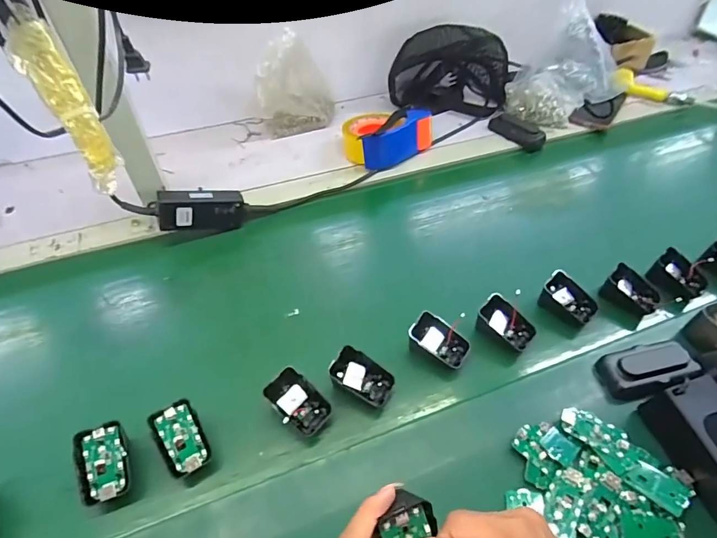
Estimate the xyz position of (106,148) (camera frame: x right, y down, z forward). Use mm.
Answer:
(-115, -55, 203)

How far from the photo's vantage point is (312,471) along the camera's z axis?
0.431 meters

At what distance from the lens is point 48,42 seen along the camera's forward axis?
0.604ft

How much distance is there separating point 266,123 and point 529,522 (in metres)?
0.820

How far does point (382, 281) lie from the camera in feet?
1.982

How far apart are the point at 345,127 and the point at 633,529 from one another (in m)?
0.674

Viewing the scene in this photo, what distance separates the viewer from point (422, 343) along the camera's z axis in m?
0.510

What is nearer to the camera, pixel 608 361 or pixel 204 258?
pixel 608 361

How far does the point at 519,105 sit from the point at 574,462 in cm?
68.7

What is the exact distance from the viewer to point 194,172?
76.9cm

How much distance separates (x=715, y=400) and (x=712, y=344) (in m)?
0.109

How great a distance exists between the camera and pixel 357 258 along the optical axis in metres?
0.627

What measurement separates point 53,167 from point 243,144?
1.034 ft

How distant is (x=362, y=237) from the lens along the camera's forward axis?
2.144 ft

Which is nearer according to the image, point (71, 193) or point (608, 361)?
point (608, 361)

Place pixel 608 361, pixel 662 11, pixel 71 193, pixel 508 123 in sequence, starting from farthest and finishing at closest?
pixel 662 11
pixel 508 123
pixel 71 193
pixel 608 361

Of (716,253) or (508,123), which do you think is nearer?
(716,253)

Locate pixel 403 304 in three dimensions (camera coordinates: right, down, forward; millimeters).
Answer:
(59, 45, 569)

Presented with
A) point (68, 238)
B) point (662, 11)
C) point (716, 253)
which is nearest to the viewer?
point (716, 253)

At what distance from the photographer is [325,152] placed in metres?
0.798

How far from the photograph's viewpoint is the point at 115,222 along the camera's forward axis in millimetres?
690

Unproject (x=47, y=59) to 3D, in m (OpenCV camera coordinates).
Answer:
(-0.128, -0.086, 0.185)

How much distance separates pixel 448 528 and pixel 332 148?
662 mm
